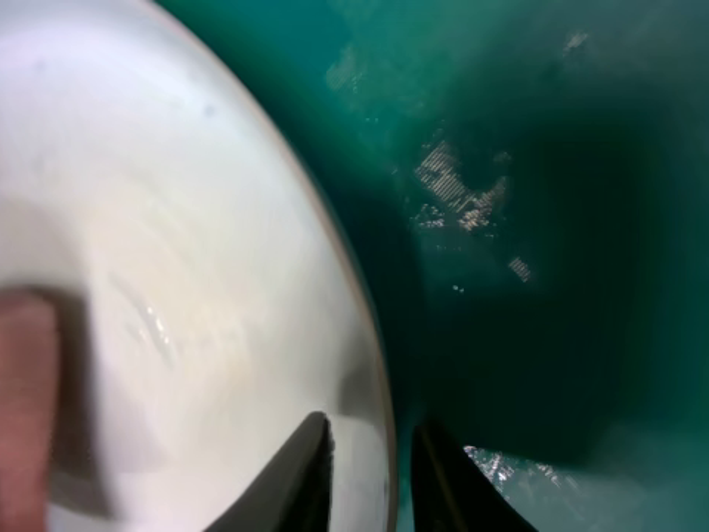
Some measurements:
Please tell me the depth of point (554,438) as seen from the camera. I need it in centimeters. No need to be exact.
9 cm
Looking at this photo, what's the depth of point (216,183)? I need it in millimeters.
106 mm
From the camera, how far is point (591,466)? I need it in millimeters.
90 mm
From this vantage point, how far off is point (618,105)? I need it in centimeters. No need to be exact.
8 cm
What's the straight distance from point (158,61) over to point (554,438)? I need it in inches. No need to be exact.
4 in
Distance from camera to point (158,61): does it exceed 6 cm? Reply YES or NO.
YES
